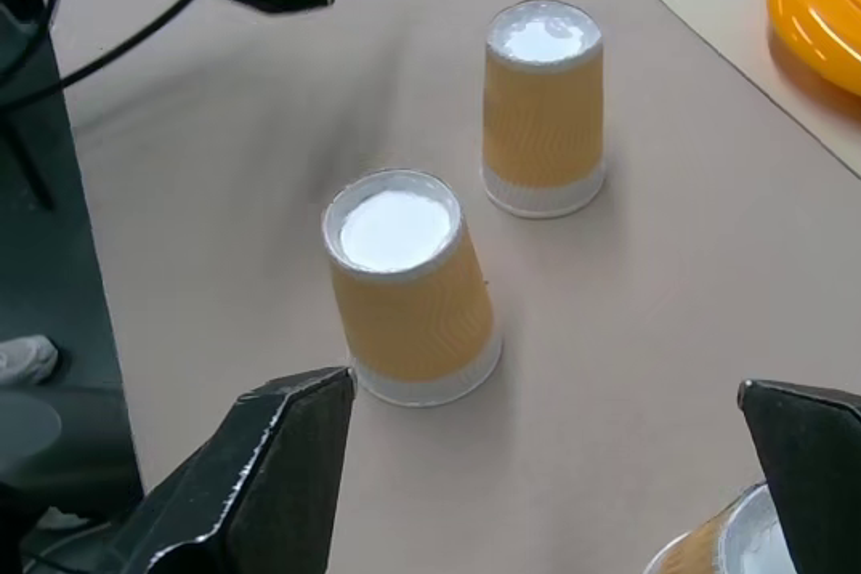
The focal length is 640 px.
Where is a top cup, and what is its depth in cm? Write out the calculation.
Position in the image: (542, 169)
Opposite edges: (485, 109), (602, 109)
Span in the image = 602 - 485 = 117 px
Physical span ≈ 5.6 cm
Depth = focal length · physical span / span in the image = 640 · 5.6 / 117 = 30.6 cm
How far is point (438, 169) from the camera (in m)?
0.364
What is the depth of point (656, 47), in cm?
41.9
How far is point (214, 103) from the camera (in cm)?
39.7
